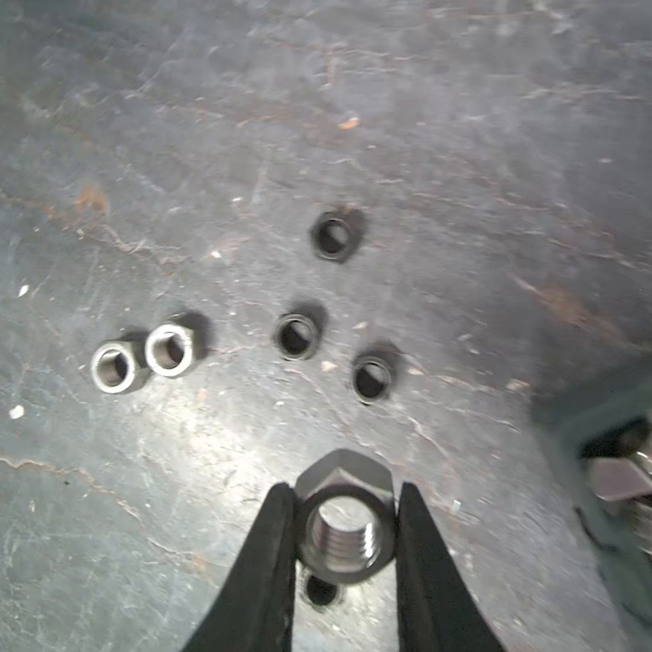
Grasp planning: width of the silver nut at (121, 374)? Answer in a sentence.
To grasp the silver nut at (121, 374), the gripper must open about 2.7 cm.

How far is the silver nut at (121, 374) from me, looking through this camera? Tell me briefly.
The depth at the silver nut at (121, 374) is 20.0 cm.

